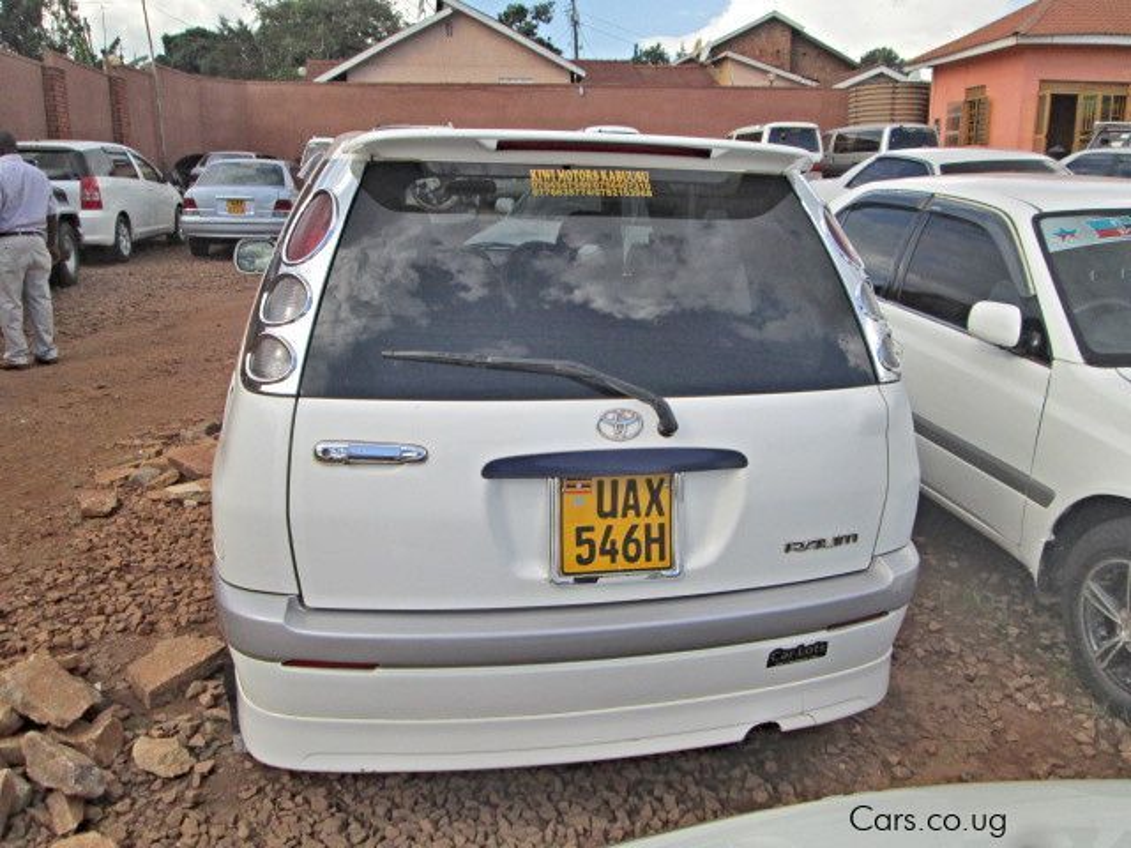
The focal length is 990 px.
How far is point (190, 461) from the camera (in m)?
4.922
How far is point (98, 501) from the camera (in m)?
4.434
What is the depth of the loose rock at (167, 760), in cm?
270.5
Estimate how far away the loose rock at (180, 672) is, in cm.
306.8
